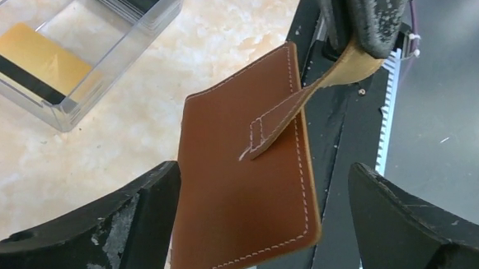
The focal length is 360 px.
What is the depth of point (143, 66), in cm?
37.8
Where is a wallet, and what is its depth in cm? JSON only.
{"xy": [246, 216], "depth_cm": 13.4}
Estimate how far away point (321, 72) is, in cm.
45.6
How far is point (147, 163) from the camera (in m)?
0.343
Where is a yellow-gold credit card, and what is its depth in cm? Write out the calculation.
Pixel: (45, 71)
Edge pixels: (18, 88), (49, 38)
Span in the image = sqrt((49 - 18)^2 + (88 - 38)^2) = 59 px
True span: about 5.3 cm
Distance = focal length * true span / span in the image = 360 * 5.3 / 59 = 32.3 cm
